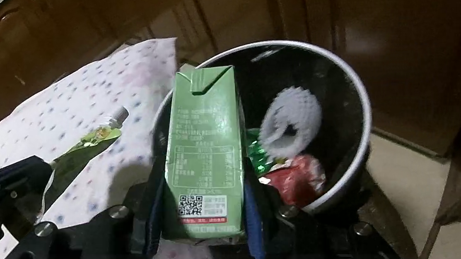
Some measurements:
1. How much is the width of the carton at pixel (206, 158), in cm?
roughly 3.5 cm
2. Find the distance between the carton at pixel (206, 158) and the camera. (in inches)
roughly 4.2 in
